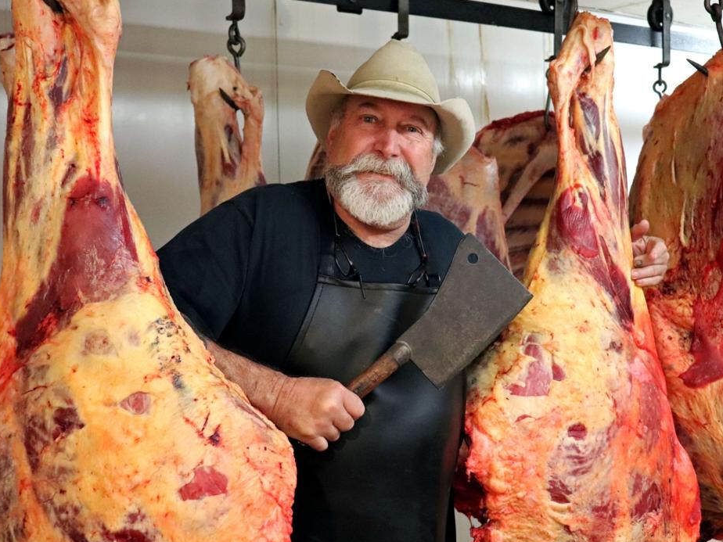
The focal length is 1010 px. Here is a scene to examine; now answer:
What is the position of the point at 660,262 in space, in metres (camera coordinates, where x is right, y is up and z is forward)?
(0.68, 0.02, 2.29)

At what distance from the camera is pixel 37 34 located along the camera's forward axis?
5.51 ft

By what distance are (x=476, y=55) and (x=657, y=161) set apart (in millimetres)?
1698

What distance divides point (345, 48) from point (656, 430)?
6.93ft

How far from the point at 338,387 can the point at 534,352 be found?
40 cm

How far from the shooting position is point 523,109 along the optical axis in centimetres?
427

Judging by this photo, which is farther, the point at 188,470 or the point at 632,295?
the point at 632,295

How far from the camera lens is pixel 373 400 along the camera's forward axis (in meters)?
2.15

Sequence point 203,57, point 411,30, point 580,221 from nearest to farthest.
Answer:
point 580,221
point 203,57
point 411,30

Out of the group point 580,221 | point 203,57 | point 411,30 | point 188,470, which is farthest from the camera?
point 411,30

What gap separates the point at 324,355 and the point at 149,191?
55.3 inches

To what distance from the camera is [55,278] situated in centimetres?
168

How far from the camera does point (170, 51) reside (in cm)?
330

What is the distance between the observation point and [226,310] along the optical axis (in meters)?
2.16

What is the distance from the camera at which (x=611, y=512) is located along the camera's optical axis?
200 centimetres

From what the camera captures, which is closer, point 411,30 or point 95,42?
point 95,42

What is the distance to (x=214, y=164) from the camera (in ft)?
9.61

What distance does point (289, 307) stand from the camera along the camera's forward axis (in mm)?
2177

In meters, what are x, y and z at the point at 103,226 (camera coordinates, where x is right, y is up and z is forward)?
(-0.43, 0.07, 1.68)

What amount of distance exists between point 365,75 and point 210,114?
2.16 feet

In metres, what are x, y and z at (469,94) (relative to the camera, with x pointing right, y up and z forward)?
(0.44, 0.72, 4.09)

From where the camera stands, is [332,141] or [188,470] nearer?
[188,470]

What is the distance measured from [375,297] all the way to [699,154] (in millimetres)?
900
